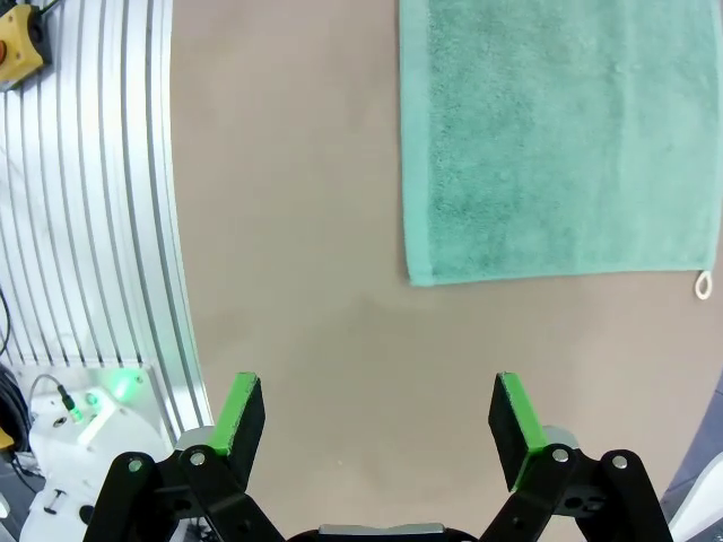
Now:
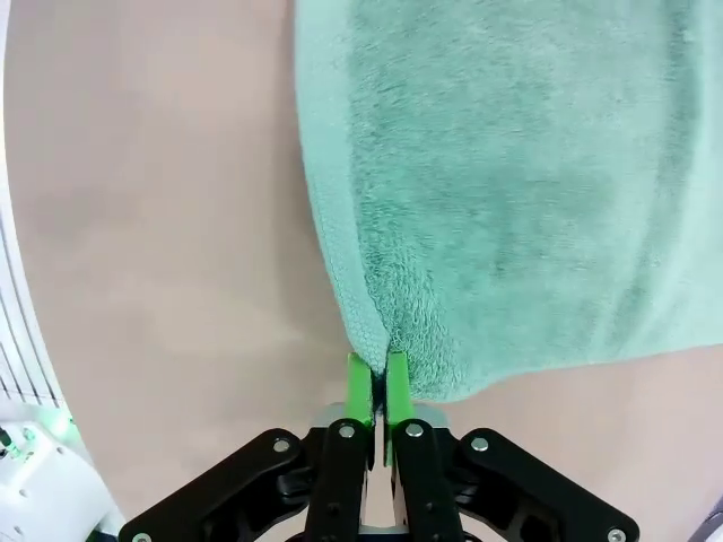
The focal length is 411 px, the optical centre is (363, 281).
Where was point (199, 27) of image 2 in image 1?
[332, 58]
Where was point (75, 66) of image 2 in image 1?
[240, 70]
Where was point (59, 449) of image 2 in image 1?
[121, 410]
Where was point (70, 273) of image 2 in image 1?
[223, 211]
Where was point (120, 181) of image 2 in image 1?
[275, 148]
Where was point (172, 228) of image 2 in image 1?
[310, 179]
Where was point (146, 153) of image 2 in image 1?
[295, 131]
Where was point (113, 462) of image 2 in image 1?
[223, 372]
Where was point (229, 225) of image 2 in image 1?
[349, 177]
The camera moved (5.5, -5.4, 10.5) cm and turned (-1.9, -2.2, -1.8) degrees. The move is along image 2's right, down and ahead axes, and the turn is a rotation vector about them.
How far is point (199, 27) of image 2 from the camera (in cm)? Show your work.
In image 1: (332, 58)
Lens distortion: too large to triangulate
Estimated depth ≈ 12.3 cm
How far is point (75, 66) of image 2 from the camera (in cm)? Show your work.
In image 1: (240, 70)
Lens distortion: too large to triangulate
Estimated depth ≈ 12.3 cm
